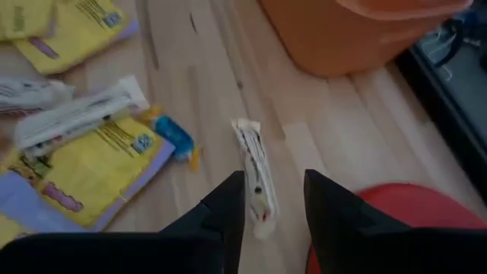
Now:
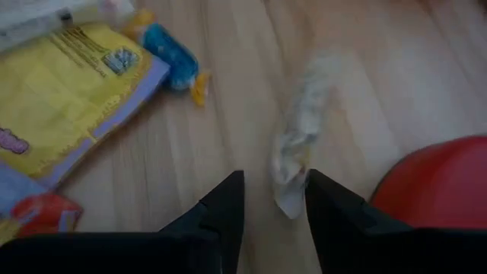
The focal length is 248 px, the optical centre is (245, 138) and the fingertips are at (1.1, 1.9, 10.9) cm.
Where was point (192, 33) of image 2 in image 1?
[188, 117]
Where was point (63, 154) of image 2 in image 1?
[104, 210]
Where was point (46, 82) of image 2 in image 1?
[93, 161]
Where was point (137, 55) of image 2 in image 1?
[152, 140]
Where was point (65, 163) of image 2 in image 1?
[105, 216]
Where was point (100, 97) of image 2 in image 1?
[129, 170]
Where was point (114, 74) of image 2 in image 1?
[138, 154]
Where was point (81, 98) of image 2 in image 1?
[116, 171]
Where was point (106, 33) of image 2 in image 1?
[131, 124]
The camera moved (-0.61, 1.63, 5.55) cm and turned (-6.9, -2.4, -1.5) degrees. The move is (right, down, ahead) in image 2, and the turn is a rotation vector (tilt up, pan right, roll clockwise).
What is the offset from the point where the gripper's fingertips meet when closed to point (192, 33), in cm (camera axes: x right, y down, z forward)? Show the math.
In image 1: (188, 117)
Lens distortion: small
Corrected for the turn = (188, 117) rotated by (6.9, 2.4, 1.5) degrees = (199, 85)
Disparity in y = 85 - 33 = 52 px
Pixels from centre = 85 - 138 = -53 px
Depth = (focal length × move down - pixels from centre × move ahead) / disparity = (248 × 1.63 - (-53) × 5.55) / 52 = (404.24 - (-294.15)) / 52 = 698.39 / 52 = 13.4 cm
Right of the camera = (x - centre x) × depth / focal length = (192 - 245) × 13.4 / 248 = -2.9 cm
Down from the camera = (y - centre y) × depth / focal length = (33 - 138) × 13.4 / 248 = -5.7 cm
From the fingertips = (right, down, depth) - fingertips = (-2.9, -5.7, 13.4) - (1.1, 1.9, 10.9) = (-4.0, -7.6, 2.5) cm
Is that point where the fingertips would close? no
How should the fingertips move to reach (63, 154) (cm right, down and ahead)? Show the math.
In image 1: (104, 210)
Lens distortion: small
Corrected for the turn = (104, 210) rotated by (6.9, 2.4, 1.5) degrees = (119, 174)
Disparity in x = 119 - 63 = 56 px
Pixels from centre = 119 - 245 = -126 px
Depth = (focal length × move right - pixels from centre × move ahead) / disparity = (248 × (-0.61) - (-126) × 5.55) / 56 = (-151.28 - (-699.3)) / 56 = 548.02 / 56 = 9.8 cm
Right of the camera = (x - centre x) × depth / focal length = (63 - 245) × 9.8 / 248 = -7.2 cm
Down from the camera = (y - centre y) × depth / focal length = (154 - 138) × 9.8 / 248 = 0.6 cm
From the fingertips = (right, down, depth) - fingertips = (-7.2, 0.6, 9.8) - (1.1, 1.9, 10.9) = (-8.3, -1.3, -1.1) cm
Is that point where the fingertips would close? no
